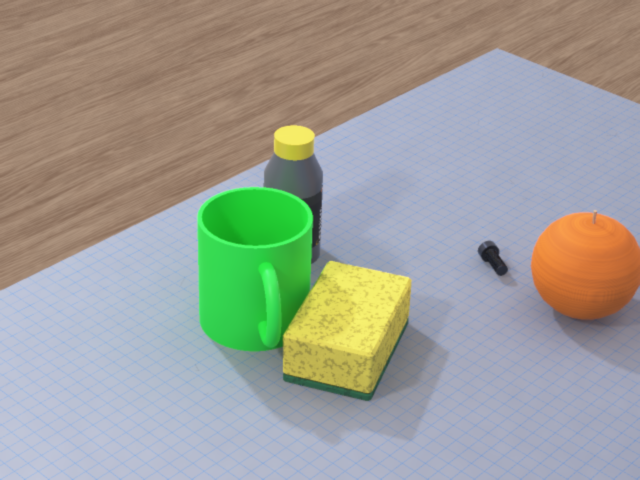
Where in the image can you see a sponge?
[347,330]

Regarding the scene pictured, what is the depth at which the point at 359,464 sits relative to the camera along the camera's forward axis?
903 mm

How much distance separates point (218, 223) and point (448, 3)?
9.619 feet

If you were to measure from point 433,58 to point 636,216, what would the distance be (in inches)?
95.54

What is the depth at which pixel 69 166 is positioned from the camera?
3.047 metres

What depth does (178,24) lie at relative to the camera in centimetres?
367.9

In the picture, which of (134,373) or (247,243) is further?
(247,243)

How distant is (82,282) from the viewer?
1.064 m

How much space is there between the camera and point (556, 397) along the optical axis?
0.966 metres

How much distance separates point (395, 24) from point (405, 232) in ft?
8.690

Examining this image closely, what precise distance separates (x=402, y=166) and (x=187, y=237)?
216 mm

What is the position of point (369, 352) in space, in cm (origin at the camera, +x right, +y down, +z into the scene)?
(3.3, 7.5, 93.5)

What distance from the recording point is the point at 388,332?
0.966 m

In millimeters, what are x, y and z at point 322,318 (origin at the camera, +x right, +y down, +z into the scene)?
(2, 54, 965)

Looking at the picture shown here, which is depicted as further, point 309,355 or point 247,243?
point 247,243

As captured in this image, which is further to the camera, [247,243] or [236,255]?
[247,243]

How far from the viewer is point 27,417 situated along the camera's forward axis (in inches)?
36.67

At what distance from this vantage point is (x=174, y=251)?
1.103 meters
